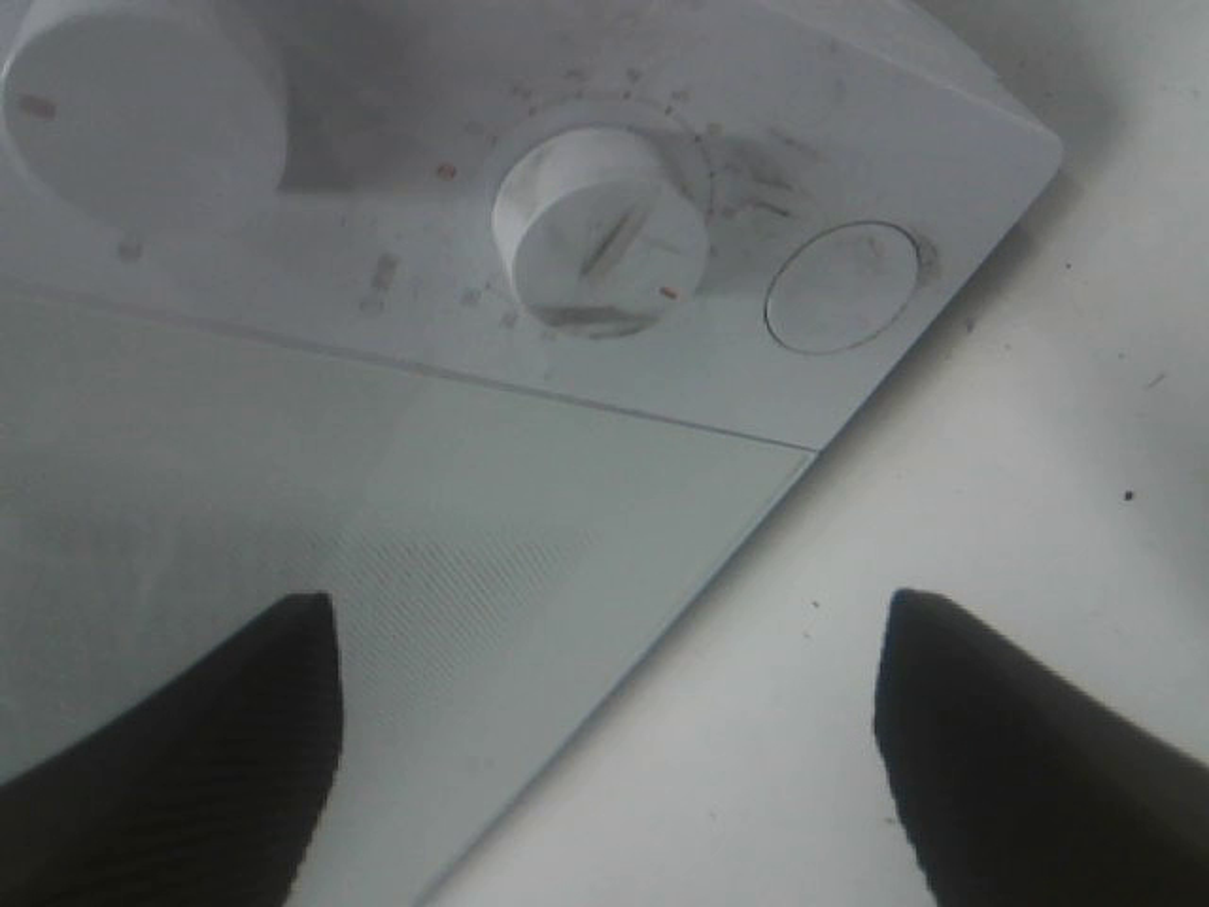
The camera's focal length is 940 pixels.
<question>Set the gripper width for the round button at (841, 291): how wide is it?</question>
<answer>34 millimetres</answer>
